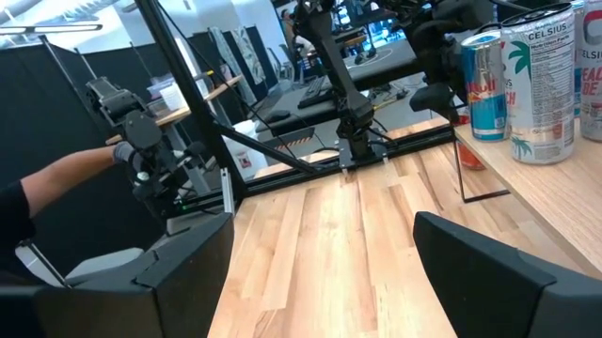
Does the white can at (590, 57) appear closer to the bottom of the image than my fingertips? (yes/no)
No.
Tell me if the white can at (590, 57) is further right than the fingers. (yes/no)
Yes.
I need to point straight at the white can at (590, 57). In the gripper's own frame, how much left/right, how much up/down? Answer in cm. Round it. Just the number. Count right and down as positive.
28, -6
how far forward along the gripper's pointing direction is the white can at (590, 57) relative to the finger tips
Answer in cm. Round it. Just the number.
23
